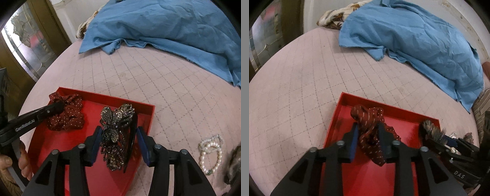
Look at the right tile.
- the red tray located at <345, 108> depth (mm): 169
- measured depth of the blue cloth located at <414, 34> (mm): 276
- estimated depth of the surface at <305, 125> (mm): 134
